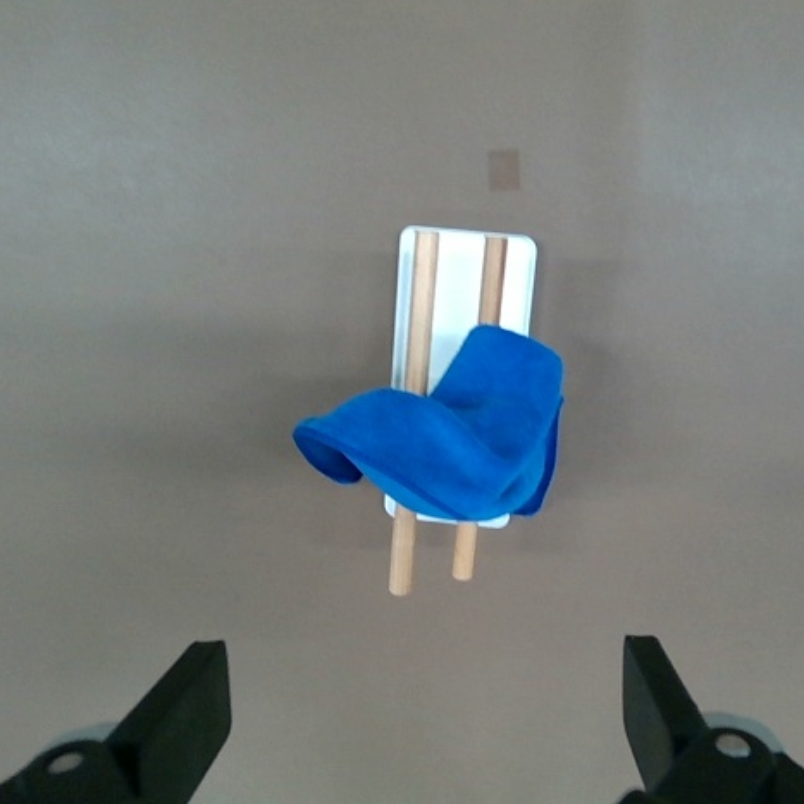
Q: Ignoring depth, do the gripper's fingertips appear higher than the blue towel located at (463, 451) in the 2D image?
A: No.
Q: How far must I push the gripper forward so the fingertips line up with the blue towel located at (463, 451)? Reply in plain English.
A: Along the gripper's pointing direction, the blue towel located at (463, 451) lies ahead of the fingertips by 8 in.
